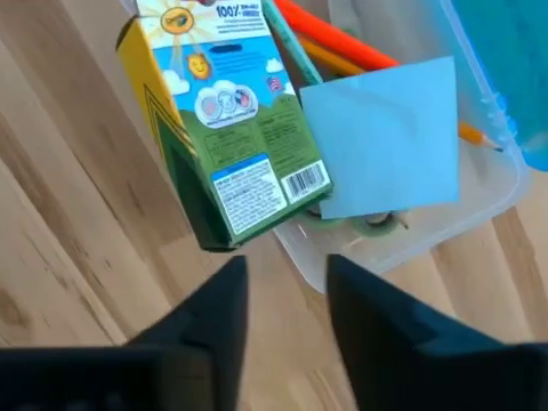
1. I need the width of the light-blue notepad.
6.7 cm
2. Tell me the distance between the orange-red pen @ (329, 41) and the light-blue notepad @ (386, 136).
6.1 cm
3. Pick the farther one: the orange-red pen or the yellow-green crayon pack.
the orange-red pen
